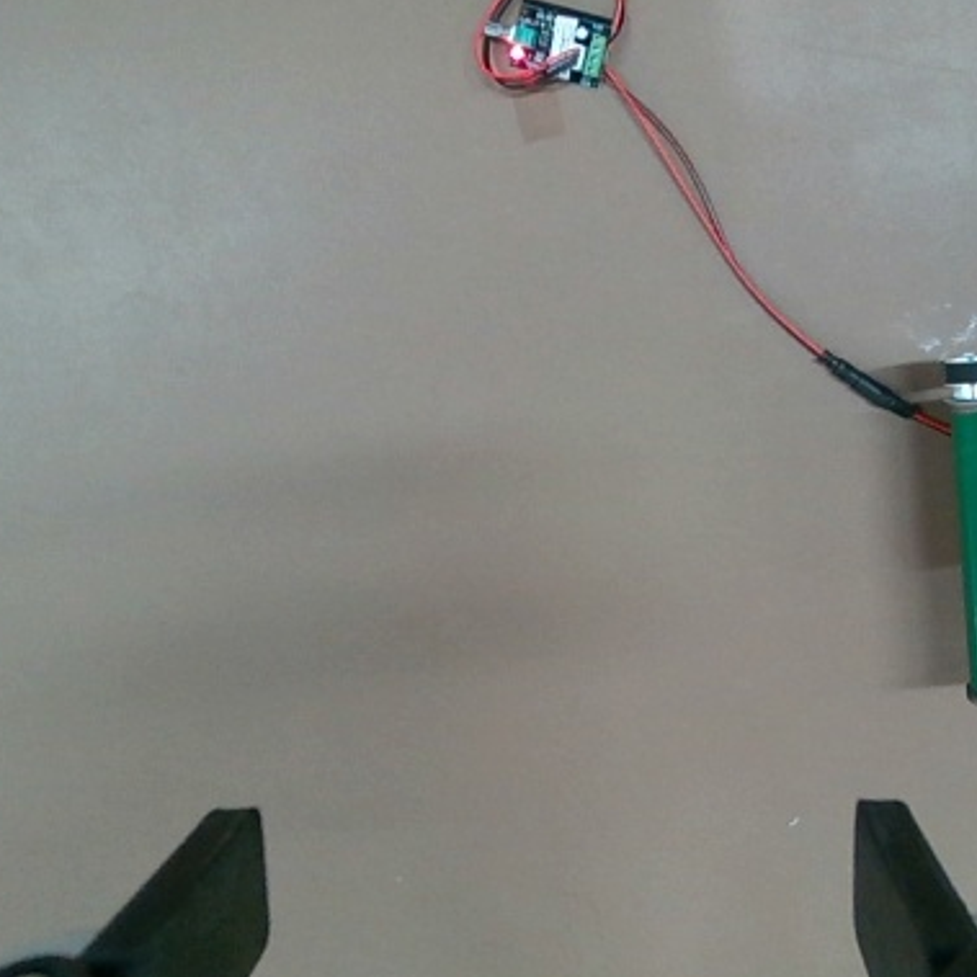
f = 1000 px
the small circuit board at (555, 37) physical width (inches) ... 1.3
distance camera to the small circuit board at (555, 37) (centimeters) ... 51.7
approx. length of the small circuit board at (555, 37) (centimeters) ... 4.9
